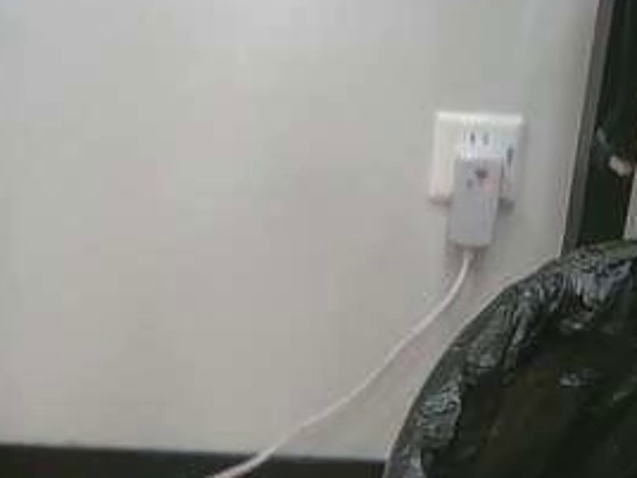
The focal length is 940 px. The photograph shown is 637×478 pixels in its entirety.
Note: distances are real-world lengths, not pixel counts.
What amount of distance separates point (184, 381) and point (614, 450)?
0.790 meters

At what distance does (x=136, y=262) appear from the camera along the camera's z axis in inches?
38.00

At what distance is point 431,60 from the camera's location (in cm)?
91.0

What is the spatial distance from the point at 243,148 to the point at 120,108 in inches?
4.87

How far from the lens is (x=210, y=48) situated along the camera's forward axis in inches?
35.84

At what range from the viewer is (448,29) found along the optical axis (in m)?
0.903

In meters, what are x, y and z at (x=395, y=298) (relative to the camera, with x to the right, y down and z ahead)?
(0.080, 0.063, 0.970)

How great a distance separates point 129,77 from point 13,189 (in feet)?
0.539

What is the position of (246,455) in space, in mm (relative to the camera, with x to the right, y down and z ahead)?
(-81, 240, 1019)

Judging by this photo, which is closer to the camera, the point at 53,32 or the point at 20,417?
the point at 53,32

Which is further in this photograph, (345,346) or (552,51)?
(345,346)

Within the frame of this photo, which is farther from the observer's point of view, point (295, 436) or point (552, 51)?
point (295, 436)

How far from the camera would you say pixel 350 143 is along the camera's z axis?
0.930m

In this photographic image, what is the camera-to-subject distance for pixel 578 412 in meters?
0.238

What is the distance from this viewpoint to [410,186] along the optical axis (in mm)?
941

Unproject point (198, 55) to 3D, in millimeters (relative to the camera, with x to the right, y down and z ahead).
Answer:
(-113, -170, 912)

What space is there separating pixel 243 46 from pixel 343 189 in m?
0.165

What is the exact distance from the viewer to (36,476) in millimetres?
1020

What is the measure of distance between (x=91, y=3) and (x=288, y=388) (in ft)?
1.403

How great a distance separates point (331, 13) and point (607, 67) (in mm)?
267

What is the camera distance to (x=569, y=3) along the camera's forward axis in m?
0.896
